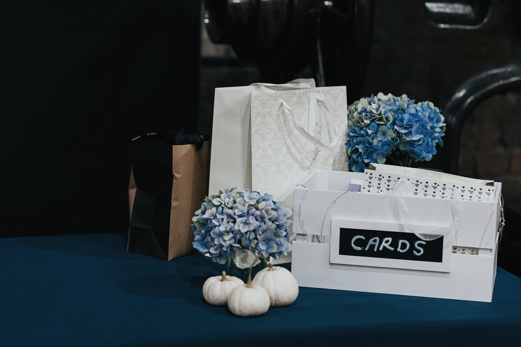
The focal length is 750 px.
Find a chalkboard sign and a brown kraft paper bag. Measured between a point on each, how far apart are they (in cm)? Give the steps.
Chalkboard sign: pixel (390, 245), depth ≈ 123.8 cm
Brown kraft paper bag: pixel (166, 192), depth ≈ 140.2 cm
Offset across the image ≈ 40.3 cm
Depth offset = 140.2 - 123.8 = 16.4 cm
Total distance = √(offset across the image² + depth offset²) = √(40.3² + 16.4²) = 43.5 cm
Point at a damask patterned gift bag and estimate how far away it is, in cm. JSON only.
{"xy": [276, 136], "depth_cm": 139.2}
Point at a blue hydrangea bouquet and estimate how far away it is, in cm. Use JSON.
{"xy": [242, 226], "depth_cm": 117.3}
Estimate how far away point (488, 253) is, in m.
1.221
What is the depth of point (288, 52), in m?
1.839
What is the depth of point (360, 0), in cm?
175.6
